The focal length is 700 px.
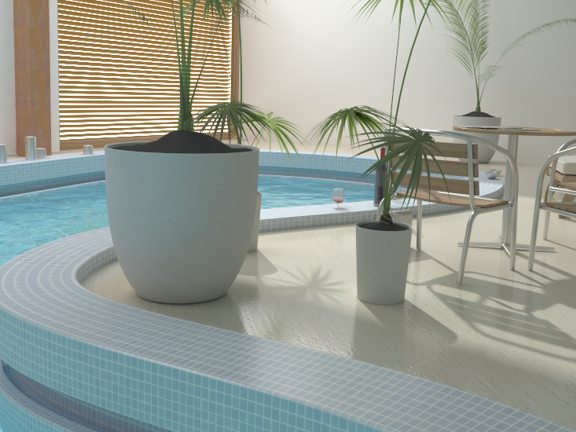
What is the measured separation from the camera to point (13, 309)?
2.57 meters

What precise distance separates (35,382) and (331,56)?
389 inches

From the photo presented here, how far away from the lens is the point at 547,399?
2.11 metres

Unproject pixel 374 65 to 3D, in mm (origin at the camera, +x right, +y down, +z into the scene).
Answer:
(1430, -2490, 11410)

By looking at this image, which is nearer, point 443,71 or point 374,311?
point 374,311

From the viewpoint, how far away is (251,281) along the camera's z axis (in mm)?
3319

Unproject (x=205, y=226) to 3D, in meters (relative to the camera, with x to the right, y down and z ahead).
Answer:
(-0.33, 0.04, 2.78)

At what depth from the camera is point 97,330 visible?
2.37 meters

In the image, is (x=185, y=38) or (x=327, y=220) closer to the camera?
(x=327, y=220)

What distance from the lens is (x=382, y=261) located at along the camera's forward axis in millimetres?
2963

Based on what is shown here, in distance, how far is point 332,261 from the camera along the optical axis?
3762 millimetres

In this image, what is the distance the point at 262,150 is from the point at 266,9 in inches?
150

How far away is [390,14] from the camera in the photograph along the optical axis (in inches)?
438

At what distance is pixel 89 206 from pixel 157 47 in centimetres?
534

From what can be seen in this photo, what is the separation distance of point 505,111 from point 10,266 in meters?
8.69

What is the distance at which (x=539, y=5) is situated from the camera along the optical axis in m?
9.89

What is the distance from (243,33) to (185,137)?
405 inches

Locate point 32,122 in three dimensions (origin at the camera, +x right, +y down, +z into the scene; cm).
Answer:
(-317, -116, 865)

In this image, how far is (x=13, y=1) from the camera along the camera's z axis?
8.53m

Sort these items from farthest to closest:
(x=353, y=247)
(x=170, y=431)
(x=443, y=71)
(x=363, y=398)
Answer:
1. (x=443, y=71)
2. (x=353, y=247)
3. (x=170, y=431)
4. (x=363, y=398)

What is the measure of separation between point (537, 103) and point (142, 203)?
863 cm

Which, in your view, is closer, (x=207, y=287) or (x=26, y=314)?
(x=26, y=314)

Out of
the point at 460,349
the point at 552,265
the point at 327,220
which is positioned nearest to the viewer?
the point at 460,349
